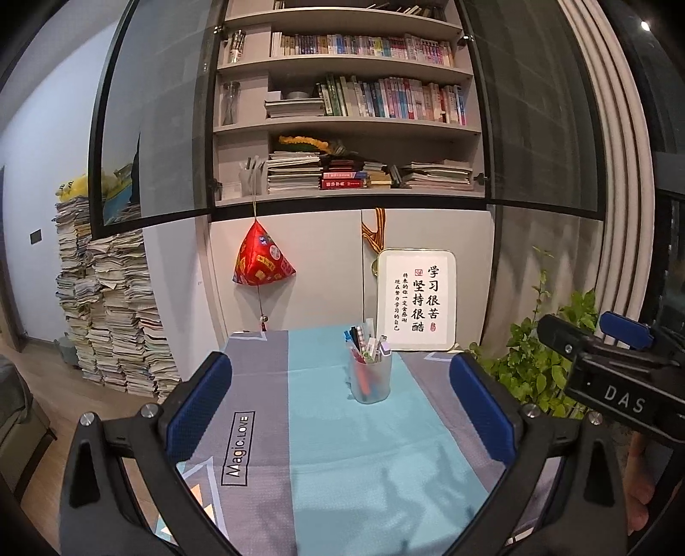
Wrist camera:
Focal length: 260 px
1. Which is farther out, pixel (428, 375) or the framed calligraphy sign near (417, 299)?
the framed calligraphy sign near (417, 299)
2. Which is farther out, the translucent pen cup near (370, 378) or the red pyramid ornament near (262, 256)?
the red pyramid ornament
3. Which is farther out, pixel (474, 331) or pixel (341, 62)?
pixel (474, 331)
4. Which is farther out, pixel (465, 370) or pixel (560, 234)?
pixel (560, 234)
5. Which is farther out, pixel (506, 156) or pixel (303, 504)?
pixel (506, 156)
6. The red pyramid ornament near (262, 256) is how far from the translucent pen cup near (370, 378)? Report lengths in cm. A rough figure will do.
~47 cm
